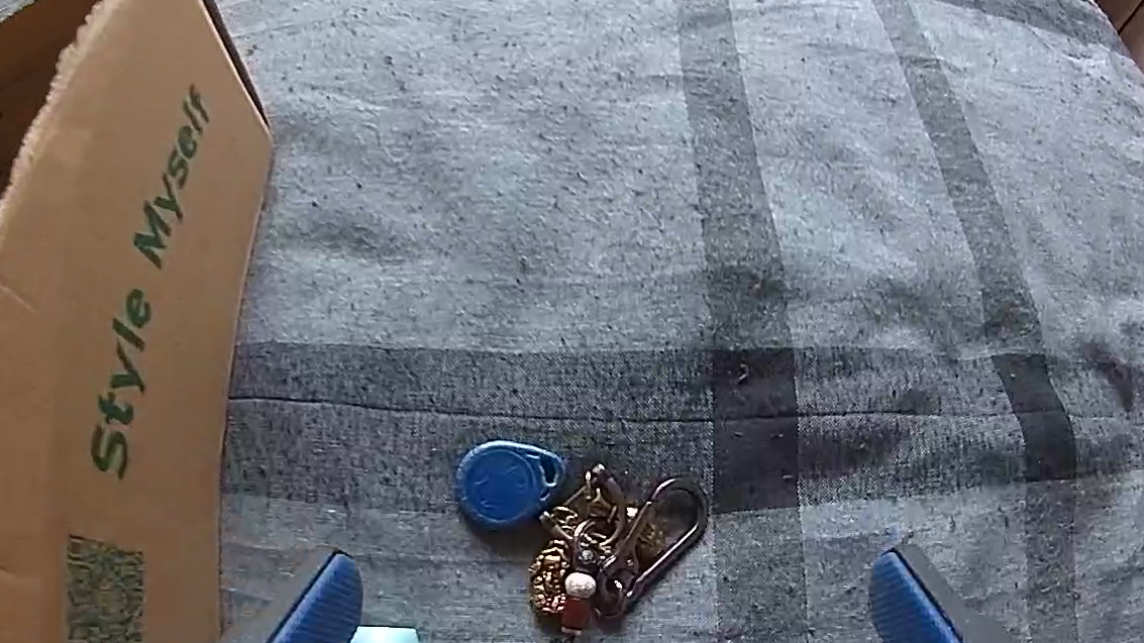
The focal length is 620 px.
Prompt: Determine whether the blue fob near (x=505, y=480) is narrower than 1.2 centimetres. Answer yes or no.
Response: No

Prompt: How far does the camera sit from the cardboard box near (x=95, y=407), in centimeters? Just the number.
Response: 11.2

Prompt: Say the depth of the blue fob near (x=505, y=480). (in centimeters) Just the number.
Response: 18.1

